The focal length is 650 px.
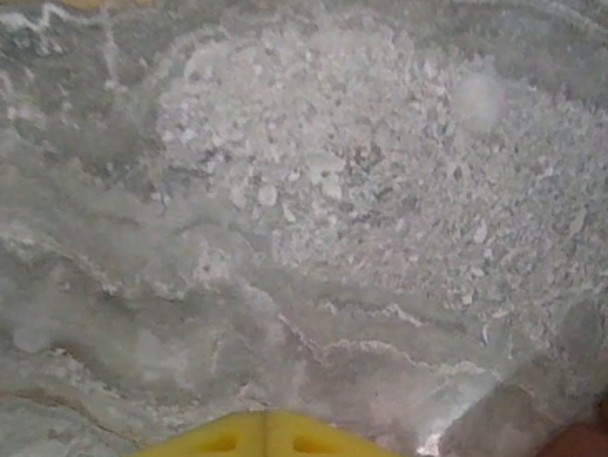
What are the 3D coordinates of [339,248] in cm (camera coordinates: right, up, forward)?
(0.7, -0.4, 13.1)

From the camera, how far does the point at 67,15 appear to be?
0.113m

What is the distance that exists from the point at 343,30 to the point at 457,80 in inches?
1.02

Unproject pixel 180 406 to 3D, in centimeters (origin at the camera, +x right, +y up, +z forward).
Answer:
(-2.4, -3.4, 12.5)

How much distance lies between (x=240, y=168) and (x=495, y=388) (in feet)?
0.236

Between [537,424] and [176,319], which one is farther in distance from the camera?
[537,424]

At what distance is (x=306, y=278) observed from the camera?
12.9 centimetres

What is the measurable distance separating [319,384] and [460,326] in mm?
32

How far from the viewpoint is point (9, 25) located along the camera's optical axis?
110 millimetres

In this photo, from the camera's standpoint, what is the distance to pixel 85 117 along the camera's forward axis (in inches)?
4.55

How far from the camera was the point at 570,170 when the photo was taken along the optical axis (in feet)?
0.468

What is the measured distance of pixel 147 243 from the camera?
4.75 inches

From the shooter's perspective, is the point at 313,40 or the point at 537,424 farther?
the point at 537,424

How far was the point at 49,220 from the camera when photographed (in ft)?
0.379

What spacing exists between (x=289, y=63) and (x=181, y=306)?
0.167 ft

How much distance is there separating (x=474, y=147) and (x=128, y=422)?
88mm

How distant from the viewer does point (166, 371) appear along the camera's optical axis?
4.88 inches

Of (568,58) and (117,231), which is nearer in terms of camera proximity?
(117,231)

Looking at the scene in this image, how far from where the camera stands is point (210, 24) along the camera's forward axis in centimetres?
12.0

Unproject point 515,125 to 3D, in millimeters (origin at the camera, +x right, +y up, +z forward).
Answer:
(44, 22, 138)
